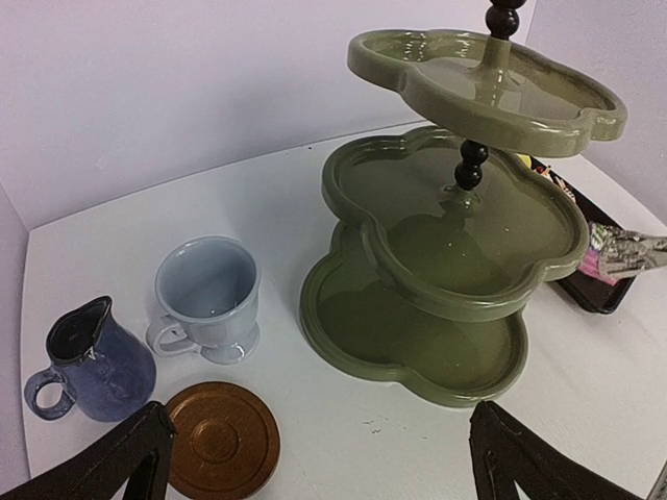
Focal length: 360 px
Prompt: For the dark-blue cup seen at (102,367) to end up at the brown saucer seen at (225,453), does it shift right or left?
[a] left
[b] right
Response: b

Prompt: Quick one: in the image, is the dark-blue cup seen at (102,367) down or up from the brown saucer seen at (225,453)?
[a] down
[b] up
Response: b

